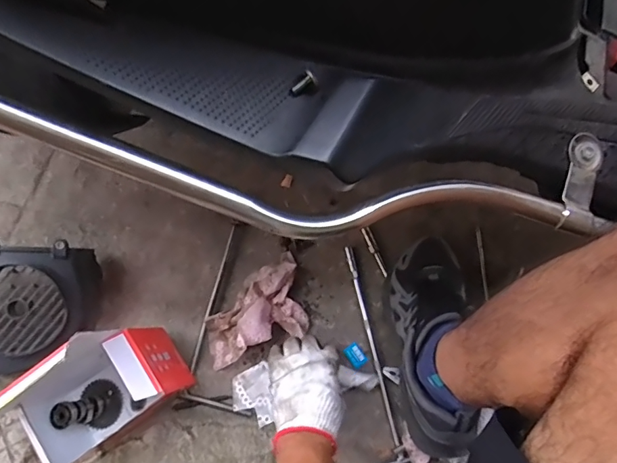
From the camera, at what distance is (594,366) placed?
18.9 centimetres

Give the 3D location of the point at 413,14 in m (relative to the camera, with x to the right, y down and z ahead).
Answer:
(0.081, -0.167, 0.338)

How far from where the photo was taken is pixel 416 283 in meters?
0.585

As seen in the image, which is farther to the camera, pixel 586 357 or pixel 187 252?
pixel 187 252

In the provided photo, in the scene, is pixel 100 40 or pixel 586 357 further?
pixel 100 40

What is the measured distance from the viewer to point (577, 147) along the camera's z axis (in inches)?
13.71

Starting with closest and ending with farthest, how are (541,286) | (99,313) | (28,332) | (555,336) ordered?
1. (555,336)
2. (541,286)
3. (28,332)
4. (99,313)

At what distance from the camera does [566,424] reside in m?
0.200

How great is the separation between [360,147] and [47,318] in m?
0.526

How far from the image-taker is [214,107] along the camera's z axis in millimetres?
244

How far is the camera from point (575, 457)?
19.3 centimetres

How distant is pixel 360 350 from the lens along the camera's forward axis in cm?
64.0

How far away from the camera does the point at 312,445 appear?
1.482 ft

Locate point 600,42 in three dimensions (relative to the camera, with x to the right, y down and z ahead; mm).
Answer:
(263, -170, 388)

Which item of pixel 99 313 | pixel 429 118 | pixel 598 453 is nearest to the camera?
pixel 598 453

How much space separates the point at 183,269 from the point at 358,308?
0.892ft

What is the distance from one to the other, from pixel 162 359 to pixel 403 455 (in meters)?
0.342

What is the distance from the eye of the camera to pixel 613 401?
17.9cm

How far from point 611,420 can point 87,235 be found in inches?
27.16

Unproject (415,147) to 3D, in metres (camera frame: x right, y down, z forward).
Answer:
(0.072, -0.056, 0.292)

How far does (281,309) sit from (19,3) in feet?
1.597

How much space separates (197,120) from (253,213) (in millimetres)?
70

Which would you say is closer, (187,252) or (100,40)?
(100,40)
